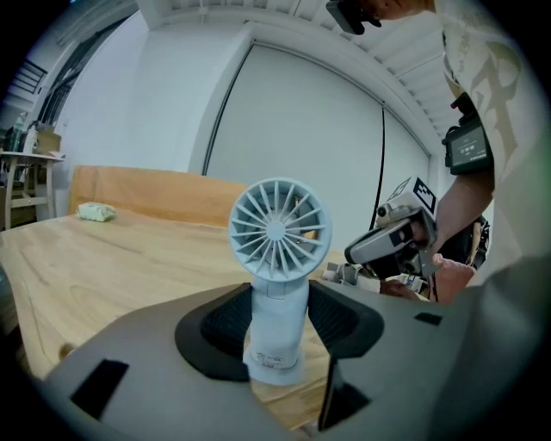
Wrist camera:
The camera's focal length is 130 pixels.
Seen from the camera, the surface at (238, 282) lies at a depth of 26.7 centimeters.
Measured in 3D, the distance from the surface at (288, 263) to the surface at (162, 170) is 88.9 centimeters.
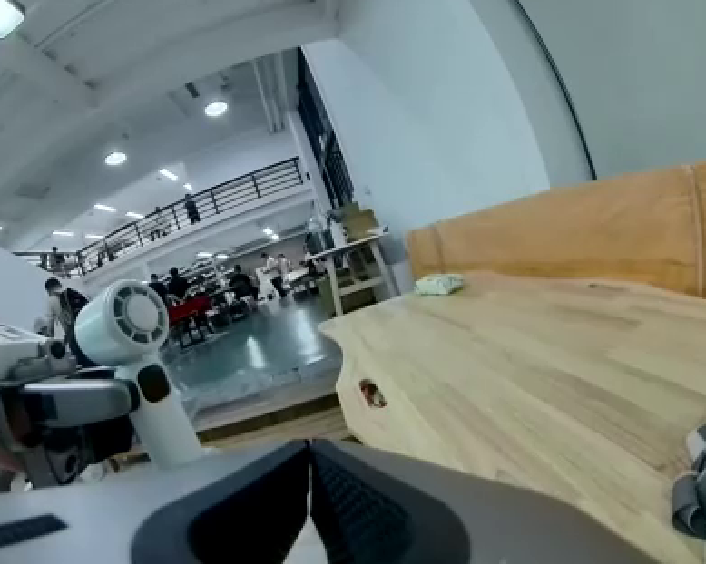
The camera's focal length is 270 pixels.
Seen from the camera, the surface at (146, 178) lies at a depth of 490.5 centimeters.
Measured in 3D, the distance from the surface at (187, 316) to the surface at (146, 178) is 350.1 centimeters.
